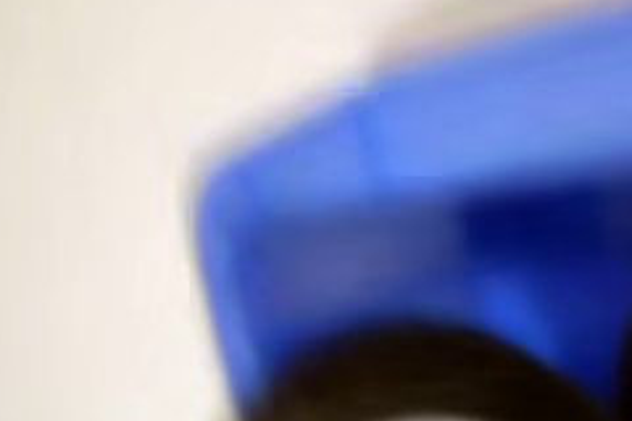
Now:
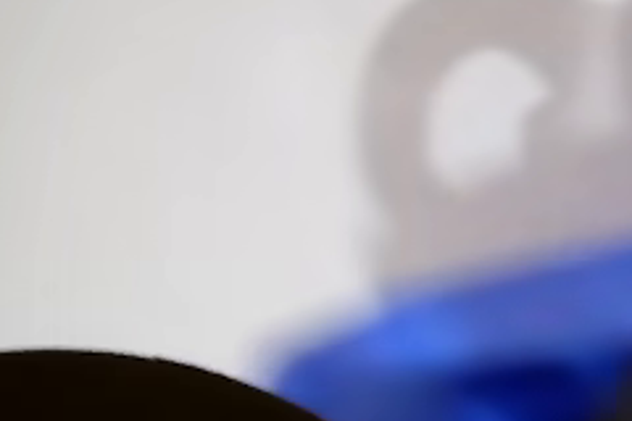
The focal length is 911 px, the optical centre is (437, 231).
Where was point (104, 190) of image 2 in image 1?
[72, 21]
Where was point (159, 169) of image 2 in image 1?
out of view
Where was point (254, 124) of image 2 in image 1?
out of view
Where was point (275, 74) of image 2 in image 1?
out of view
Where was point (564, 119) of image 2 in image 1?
out of view
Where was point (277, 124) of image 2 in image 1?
out of view
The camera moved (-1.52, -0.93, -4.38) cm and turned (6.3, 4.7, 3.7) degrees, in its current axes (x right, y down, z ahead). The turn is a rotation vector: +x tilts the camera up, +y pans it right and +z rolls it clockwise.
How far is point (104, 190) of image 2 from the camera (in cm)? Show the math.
Same point in image 1: (72, 21)
Lens distortion: small
Without the rotation = (72, 21) rotated by (-6.3, -4.7, -3.7) degrees = (-20, 145)
Parallax in x = -20 − 104 = -124 px
Pixels from centre = -20 − 437 = -457 px
Depth = (focal length × move right − pixels from centre × move ahead) / parallax = (911 × (-1.52) − (-457) × (-4.38)) / (-124) = (-1384.72 − 2001.66) / (-124) = -3386.38 / (-124) = 27.3 cm
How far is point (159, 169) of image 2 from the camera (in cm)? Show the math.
Same point in image 1: out of view, so can't triangulate
Estimated depth ≈ 25.9 cm
